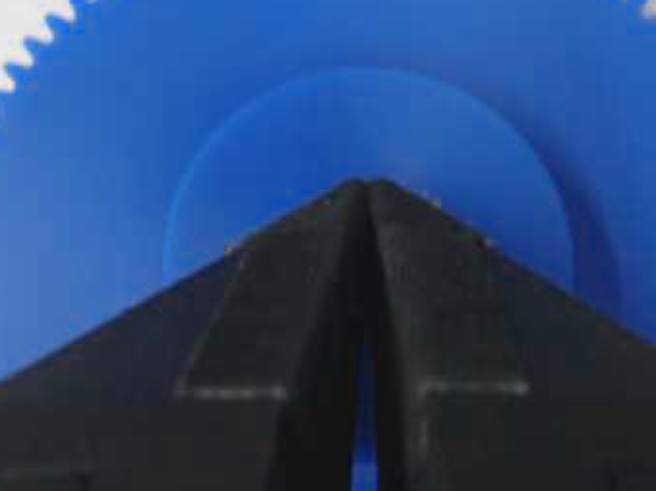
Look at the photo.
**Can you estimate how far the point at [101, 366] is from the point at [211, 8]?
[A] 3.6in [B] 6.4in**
[A] 3.6in

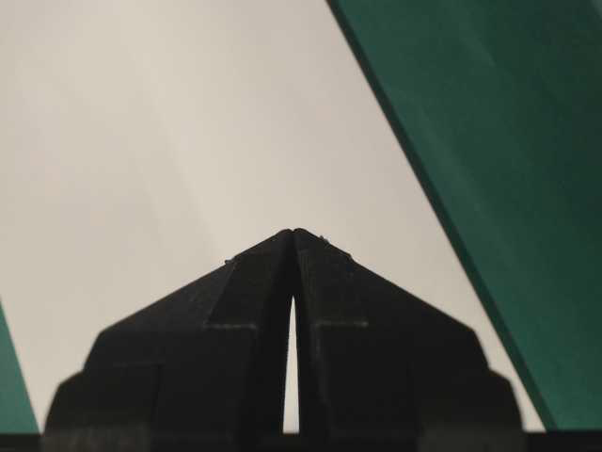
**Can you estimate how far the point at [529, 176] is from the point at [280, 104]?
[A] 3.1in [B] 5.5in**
[B] 5.5in

